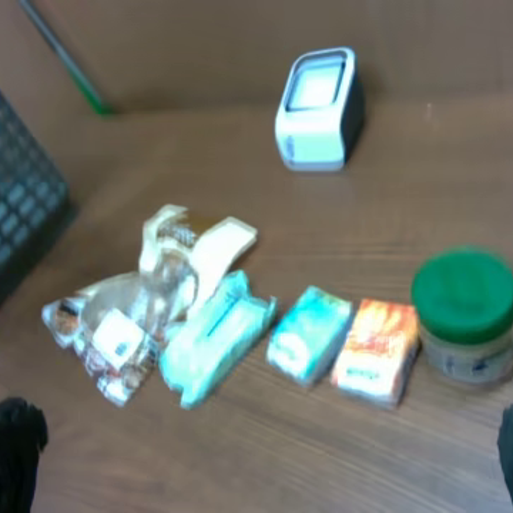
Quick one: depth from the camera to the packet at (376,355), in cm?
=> Somewhere near 35 cm.
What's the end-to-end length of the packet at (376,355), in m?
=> Somewhere around 0.08 m.
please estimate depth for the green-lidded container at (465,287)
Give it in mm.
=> Estimated at 296 mm.
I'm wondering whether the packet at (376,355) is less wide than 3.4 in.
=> yep
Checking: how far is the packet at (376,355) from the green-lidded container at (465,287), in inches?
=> 4 in
